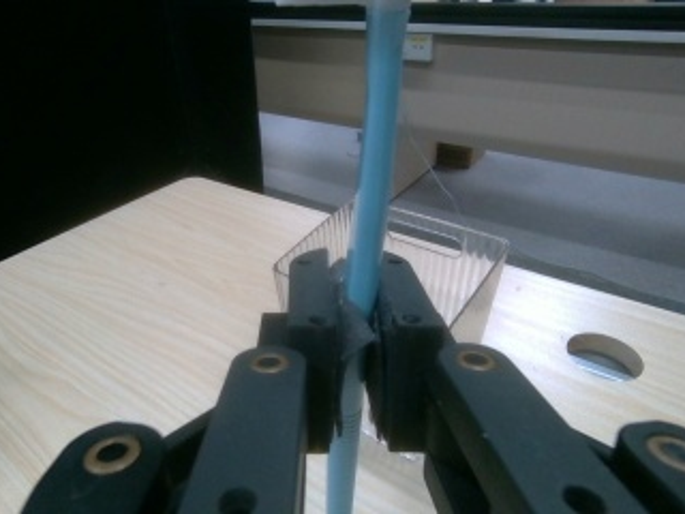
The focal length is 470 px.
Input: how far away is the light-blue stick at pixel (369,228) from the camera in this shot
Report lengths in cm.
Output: 8.6
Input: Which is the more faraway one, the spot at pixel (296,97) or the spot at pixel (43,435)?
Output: spot at pixel (296,97)
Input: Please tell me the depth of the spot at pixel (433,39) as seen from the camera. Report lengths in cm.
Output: 137.2
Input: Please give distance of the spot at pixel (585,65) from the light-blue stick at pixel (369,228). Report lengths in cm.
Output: 134.0
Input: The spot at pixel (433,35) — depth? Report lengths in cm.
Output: 136.5
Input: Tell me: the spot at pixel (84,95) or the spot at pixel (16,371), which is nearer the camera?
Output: spot at pixel (16,371)
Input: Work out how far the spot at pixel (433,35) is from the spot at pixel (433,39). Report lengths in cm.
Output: 1.2
